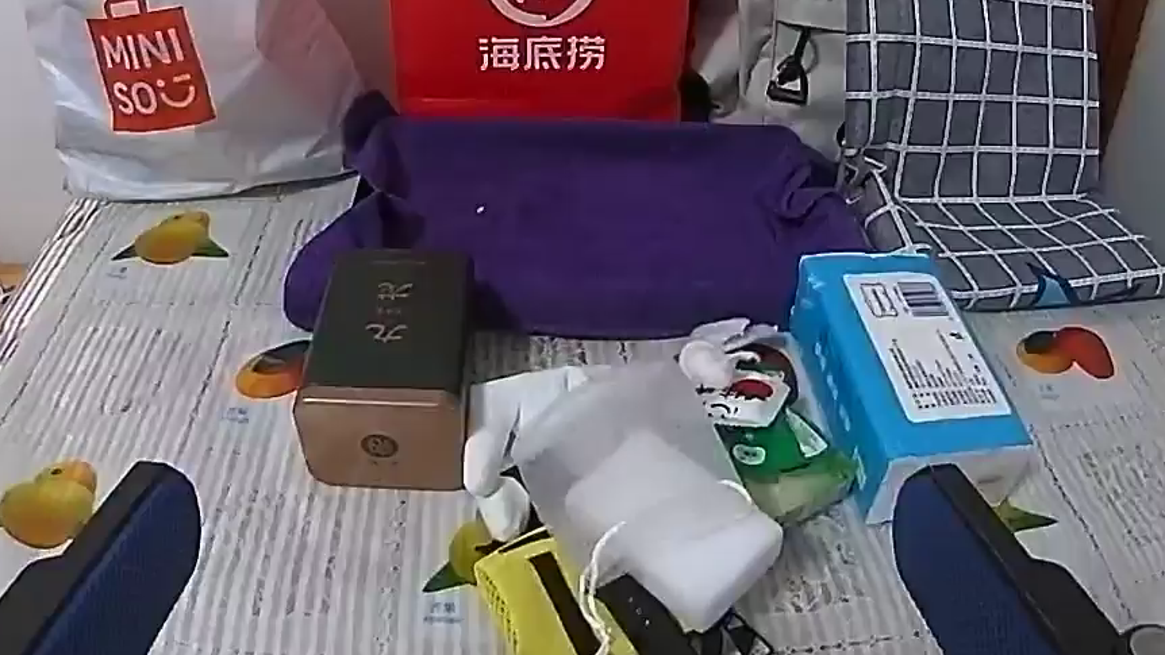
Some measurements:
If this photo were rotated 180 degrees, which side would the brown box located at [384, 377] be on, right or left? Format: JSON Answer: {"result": "right"}
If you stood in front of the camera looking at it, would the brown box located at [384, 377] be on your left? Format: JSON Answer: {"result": "no"}
